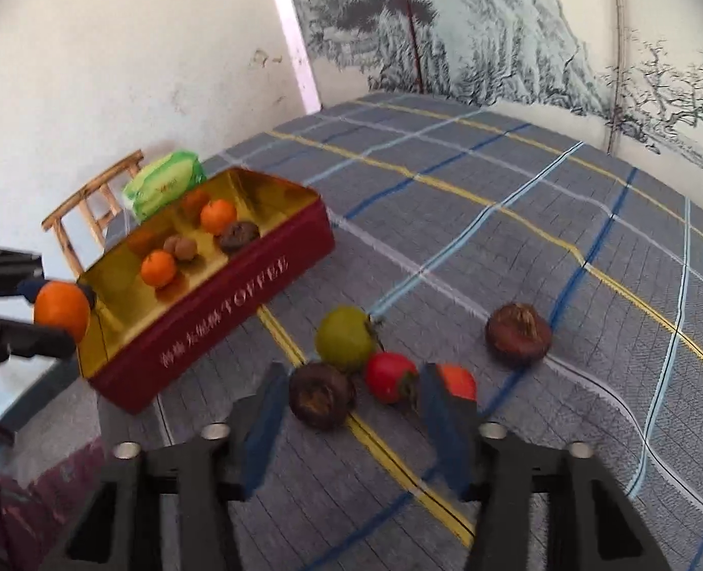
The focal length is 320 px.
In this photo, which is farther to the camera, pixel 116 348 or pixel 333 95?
pixel 333 95

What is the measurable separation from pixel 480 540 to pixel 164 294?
32.0cm

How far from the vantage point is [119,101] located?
68.9 centimetres

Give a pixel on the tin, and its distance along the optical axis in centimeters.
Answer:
[232,301], 21.6 centimeters

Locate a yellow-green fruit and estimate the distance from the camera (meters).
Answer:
(345, 337), 0.170 meters

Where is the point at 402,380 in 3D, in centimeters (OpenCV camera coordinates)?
(2.6, 4.8, 15.3)

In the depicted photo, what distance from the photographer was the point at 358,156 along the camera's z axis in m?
0.406

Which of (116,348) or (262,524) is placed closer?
(262,524)

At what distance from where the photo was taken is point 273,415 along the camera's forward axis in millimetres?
91

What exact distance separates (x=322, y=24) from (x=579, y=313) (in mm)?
1072

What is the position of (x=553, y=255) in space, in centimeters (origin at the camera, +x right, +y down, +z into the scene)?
(16.2, -2.4, 21.4)

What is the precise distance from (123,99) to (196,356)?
41.13 inches

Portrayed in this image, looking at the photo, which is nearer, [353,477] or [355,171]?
[353,477]

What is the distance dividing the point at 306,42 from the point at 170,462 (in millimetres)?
1216

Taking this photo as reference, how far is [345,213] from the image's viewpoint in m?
0.310

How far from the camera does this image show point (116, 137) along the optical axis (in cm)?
75.1

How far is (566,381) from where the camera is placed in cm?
14.8

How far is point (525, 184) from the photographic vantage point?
11.93 inches

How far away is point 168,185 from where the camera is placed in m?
0.408
